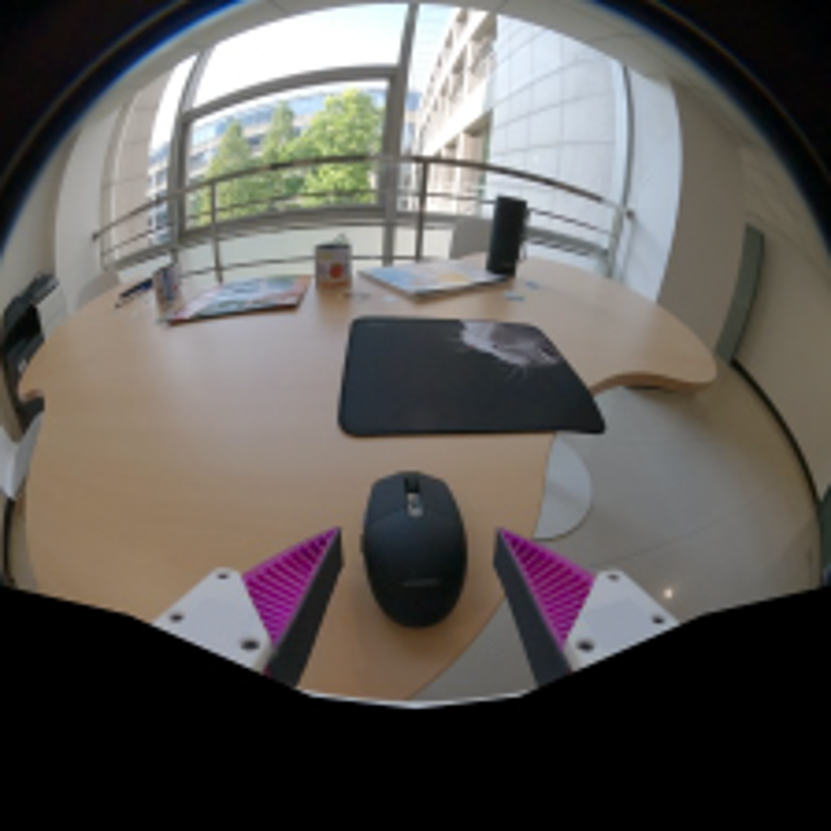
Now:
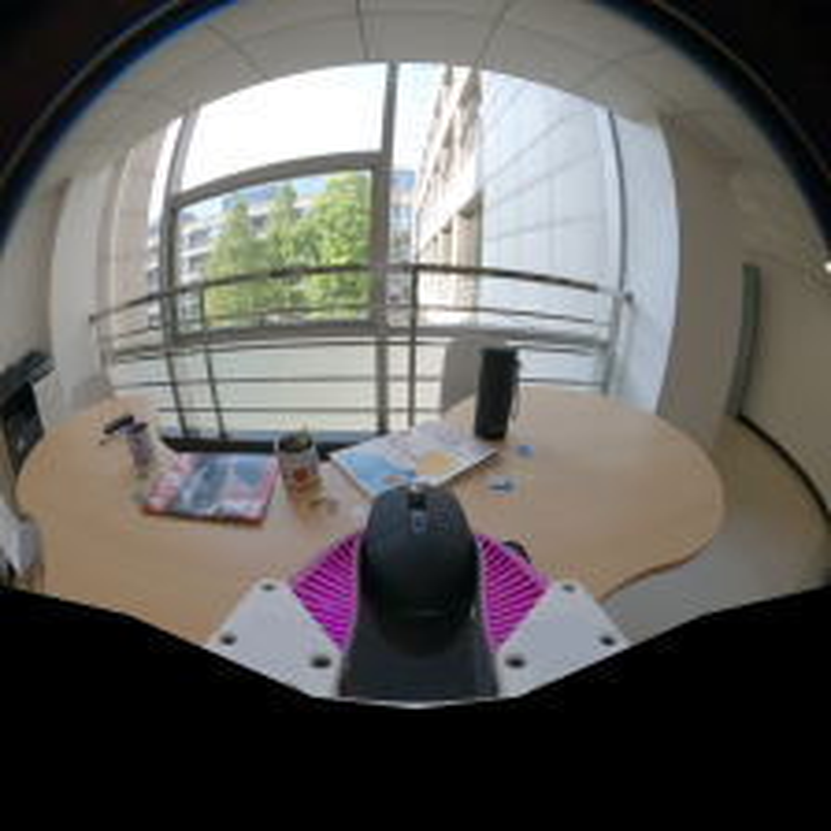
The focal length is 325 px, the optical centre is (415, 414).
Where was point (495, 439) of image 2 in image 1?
[506, 273]
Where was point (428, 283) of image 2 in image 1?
[439, 175]
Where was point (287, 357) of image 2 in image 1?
[295, 241]
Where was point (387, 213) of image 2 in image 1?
[401, 115]
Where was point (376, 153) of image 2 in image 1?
[392, 67]
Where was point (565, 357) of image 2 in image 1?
[566, 258]
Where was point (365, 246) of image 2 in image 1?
[378, 141]
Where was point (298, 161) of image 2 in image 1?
[316, 73]
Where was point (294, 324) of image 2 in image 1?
[304, 210]
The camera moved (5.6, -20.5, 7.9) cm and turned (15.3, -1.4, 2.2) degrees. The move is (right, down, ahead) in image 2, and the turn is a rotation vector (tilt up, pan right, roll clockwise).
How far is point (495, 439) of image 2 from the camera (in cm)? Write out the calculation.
In image 1: (506, 273)
Lens distortion: too large to triangulate
Depth by eye ≈ 71.9 cm
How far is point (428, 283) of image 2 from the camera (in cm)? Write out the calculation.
In image 1: (439, 175)
Lens distortion: too large to triangulate
Depth by eye ≈ 169.6 cm
